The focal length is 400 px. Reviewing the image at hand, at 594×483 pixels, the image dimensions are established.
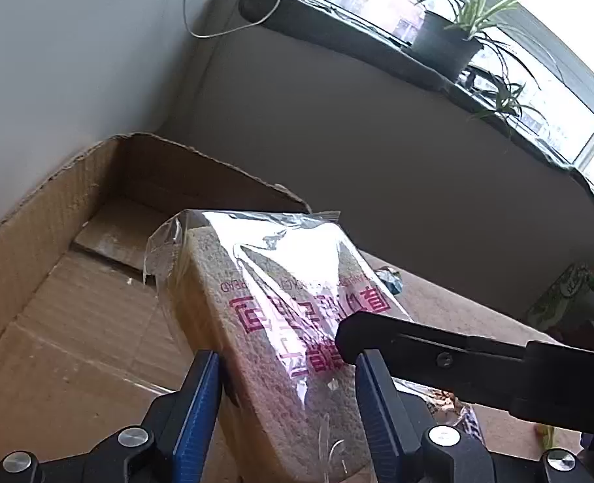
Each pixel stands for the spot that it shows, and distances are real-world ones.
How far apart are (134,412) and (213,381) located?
11.5 centimetres

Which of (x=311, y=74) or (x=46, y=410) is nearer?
(x=46, y=410)

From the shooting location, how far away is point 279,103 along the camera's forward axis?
2.494ft

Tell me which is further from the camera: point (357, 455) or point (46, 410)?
point (46, 410)

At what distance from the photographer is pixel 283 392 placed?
0.375 feet

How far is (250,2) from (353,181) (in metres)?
0.42

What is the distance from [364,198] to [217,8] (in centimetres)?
50.1

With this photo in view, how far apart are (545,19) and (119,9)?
1.68 metres

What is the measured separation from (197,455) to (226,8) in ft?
2.46

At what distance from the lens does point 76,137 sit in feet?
1.16

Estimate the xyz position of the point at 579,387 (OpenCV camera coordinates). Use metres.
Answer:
(0.063, 0.031, 0.069)

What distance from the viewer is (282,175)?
2.788 feet

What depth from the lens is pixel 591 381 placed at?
6.8 cm

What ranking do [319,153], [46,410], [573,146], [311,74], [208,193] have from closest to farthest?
[46,410] → [208,193] → [311,74] → [319,153] → [573,146]

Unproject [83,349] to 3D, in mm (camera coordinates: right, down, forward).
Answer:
(-121, 61, 200)

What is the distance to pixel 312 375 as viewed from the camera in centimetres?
12.3

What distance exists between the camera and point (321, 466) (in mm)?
104

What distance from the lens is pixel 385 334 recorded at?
0.12 metres

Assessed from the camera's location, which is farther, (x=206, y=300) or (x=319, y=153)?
(x=319, y=153)

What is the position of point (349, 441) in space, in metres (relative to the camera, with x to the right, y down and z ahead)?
(0.016, 0.062, 0.113)

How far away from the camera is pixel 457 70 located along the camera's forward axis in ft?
2.50

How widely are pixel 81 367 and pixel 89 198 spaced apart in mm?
131

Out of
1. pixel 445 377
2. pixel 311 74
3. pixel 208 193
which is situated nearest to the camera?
pixel 445 377
